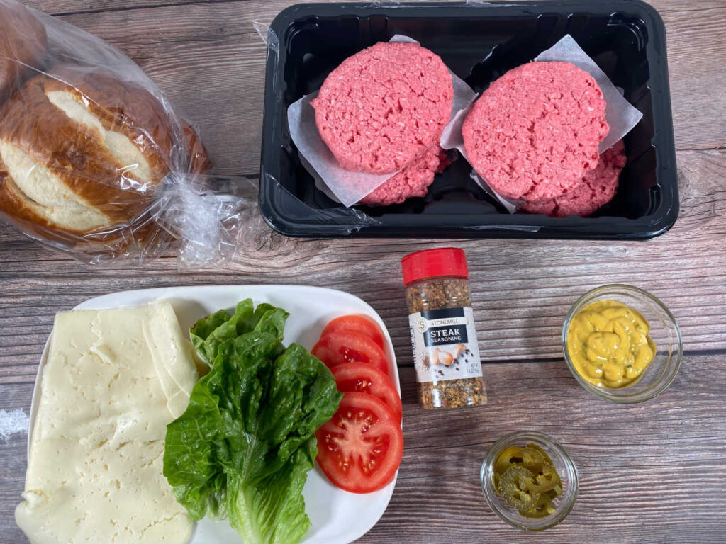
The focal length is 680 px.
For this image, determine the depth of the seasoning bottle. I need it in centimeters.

50.5

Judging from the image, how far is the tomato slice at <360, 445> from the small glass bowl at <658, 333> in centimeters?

24.8

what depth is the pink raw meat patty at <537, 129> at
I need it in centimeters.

50.8

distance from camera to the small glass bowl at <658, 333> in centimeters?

53.3

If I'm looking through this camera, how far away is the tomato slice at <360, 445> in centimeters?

49.5

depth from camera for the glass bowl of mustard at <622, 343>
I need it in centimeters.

51.1

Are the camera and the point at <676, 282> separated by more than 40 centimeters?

yes

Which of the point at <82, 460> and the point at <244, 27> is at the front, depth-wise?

point at <82, 460>

